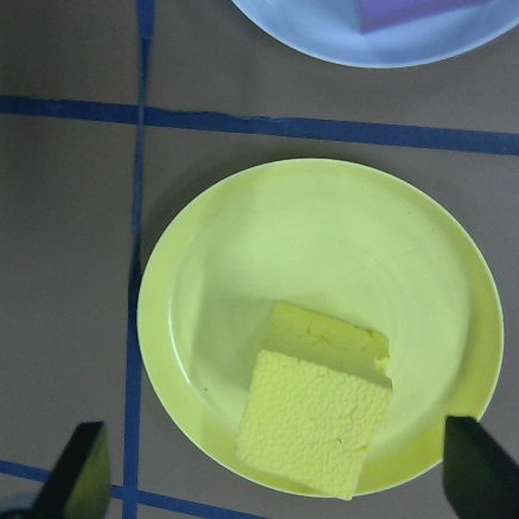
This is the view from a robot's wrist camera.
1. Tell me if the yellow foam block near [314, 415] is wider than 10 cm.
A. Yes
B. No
B
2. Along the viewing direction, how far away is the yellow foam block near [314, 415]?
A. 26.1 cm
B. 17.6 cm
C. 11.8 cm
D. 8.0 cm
A
